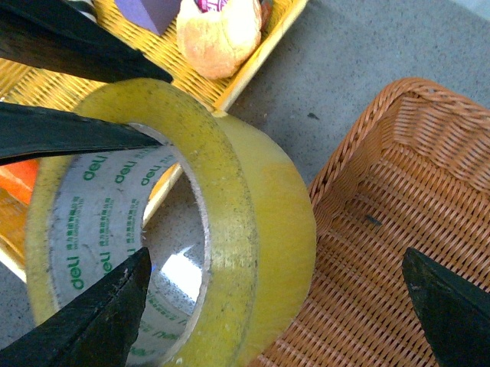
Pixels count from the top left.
To bring the tool in line with the basket at <403, 183>, nudge it right.
In the gripper's forward direction, the gap from the tips to the basket at <403, 183> measures 0.18m.
The lateral shift required before the jaws line up with the yellow tray at <26, 86> is 0.28m to the left.
In the pointing direction, the distance still to close between the jaws and the yellow tray at <26, 86> is 0.31m.
